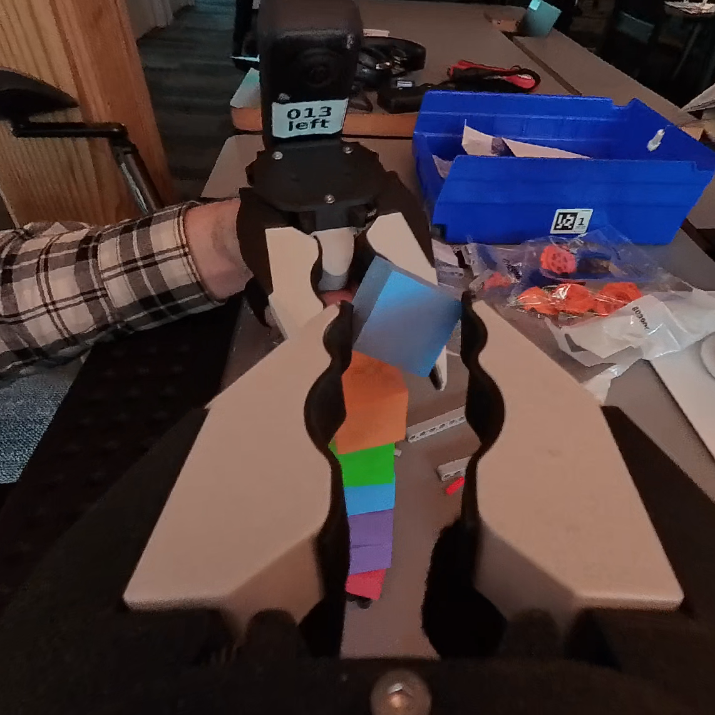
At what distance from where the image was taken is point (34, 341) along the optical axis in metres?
0.380

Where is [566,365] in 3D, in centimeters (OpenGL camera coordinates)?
(17.7, -0.6, -40.5)

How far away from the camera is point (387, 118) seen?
75.3cm

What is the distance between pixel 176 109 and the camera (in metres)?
3.036

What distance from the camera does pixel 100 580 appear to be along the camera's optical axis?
0.068 m

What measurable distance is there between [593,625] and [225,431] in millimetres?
63

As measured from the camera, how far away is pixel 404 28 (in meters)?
1.268

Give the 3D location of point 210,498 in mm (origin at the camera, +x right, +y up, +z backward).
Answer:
(-21, -21, -78)

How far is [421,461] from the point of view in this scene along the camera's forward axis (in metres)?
0.337

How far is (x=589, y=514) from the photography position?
7.0 cm

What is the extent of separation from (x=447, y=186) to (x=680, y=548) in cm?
47.0

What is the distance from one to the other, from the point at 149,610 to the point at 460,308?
106 mm

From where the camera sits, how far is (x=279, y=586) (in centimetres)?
6.8

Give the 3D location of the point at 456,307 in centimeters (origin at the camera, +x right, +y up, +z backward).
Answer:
(3.0, 1.5, -14.2)

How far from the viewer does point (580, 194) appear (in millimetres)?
496

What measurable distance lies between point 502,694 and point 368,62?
918mm
